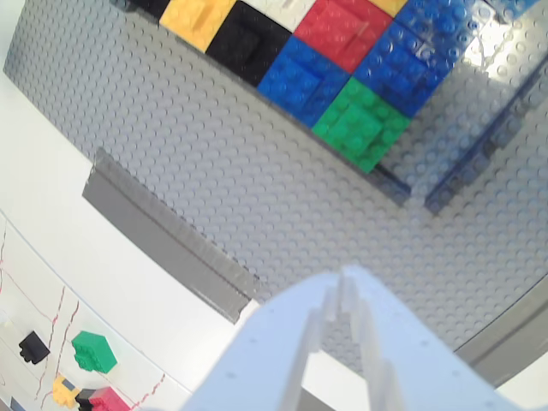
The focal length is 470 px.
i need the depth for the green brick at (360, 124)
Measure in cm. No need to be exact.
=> Somewhere near 19 centimetres.
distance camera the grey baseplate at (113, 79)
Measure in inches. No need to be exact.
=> I'd say 10 inches.
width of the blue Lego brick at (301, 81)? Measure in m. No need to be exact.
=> 0.03 metres or so.
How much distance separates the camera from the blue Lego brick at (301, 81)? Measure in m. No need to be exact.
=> The camera is 0.20 metres from the blue Lego brick at (301, 81).
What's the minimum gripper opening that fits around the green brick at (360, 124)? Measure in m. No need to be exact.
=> About 0.03 metres.
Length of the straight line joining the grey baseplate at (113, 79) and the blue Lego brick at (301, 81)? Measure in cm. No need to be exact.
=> Close to 14 centimetres.
